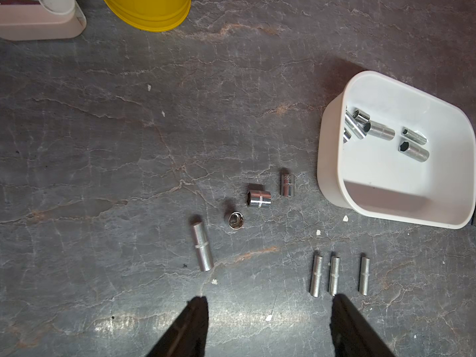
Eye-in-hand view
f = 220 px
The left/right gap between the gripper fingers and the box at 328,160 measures 7.2 cm to the right.
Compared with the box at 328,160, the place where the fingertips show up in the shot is lower.
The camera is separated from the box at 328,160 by 27.1 cm.
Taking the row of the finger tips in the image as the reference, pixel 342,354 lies below it.
